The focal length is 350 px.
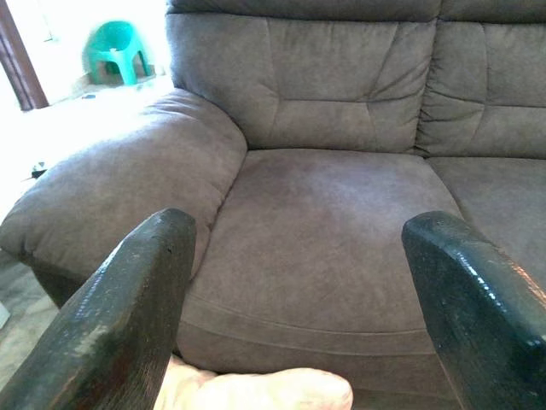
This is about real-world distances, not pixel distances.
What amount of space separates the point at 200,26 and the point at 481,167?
0.789 metres

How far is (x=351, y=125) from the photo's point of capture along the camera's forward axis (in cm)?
90.7

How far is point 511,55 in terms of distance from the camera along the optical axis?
2.800 ft

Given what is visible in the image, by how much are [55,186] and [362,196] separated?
541mm

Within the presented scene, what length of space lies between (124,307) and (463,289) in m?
0.064

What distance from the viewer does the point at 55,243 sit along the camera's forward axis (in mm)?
475

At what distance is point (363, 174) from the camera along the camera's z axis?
79.2cm

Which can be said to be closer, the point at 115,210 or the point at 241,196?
the point at 115,210

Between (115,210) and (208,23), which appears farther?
(208,23)

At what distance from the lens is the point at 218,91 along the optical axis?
904mm

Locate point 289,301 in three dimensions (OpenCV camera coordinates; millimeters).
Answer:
(24, 159, 549)

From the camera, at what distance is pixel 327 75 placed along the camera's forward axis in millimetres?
884

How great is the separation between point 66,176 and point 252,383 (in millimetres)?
446

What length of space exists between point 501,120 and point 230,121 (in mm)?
694

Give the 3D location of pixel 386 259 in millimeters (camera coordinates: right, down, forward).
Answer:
(187, 96, 579)

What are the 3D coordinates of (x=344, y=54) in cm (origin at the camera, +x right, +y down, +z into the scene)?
(17.6, -37.1, 87.4)

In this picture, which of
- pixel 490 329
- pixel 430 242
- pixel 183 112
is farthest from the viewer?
pixel 183 112

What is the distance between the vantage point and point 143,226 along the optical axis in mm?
85

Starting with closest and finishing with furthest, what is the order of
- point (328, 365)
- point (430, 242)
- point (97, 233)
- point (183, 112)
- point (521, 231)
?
1. point (430, 242)
2. point (97, 233)
3. point (328, 365)
4. point (521, 231)
5. point (183, 112)

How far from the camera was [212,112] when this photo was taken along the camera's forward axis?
88.1 cm

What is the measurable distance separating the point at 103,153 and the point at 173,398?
0.423 m

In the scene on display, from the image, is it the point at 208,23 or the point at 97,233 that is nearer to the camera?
the point at 97,233

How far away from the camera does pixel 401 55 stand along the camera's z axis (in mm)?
877
